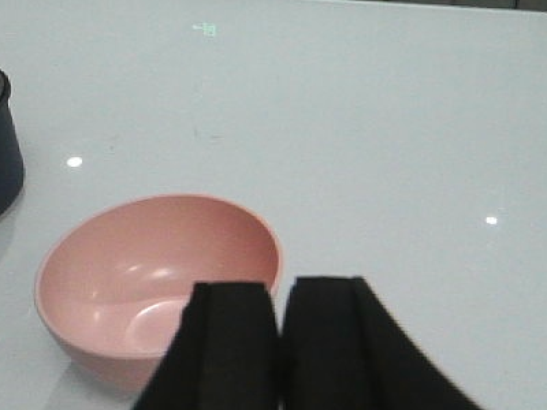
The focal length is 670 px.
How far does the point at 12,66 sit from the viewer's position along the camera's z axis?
0.75 meters

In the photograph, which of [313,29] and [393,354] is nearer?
[393,354]

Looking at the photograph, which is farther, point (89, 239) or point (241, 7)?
point (241, 7)

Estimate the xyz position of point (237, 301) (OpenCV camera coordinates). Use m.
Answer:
(-0.006, 0.015, 0.108)

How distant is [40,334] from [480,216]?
30.8 centimetres

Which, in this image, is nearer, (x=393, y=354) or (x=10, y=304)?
(x=393, y=354)

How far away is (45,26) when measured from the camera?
848 mm

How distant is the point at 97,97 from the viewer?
67.4cm

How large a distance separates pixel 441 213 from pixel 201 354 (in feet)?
1.38

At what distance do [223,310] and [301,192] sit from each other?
1.383ft

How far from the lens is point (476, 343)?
394mm

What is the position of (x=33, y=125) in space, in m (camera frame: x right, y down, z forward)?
(-0.227, -0.076, 0.631)

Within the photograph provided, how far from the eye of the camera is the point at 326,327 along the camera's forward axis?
0.10 m

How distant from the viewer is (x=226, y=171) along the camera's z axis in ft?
1.82

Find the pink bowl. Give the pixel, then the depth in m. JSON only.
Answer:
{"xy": [159, 282], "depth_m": 0.423}

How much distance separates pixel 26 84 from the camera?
0.71 meters

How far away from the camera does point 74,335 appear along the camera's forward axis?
377 mm

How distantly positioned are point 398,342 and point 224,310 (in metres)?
0.03
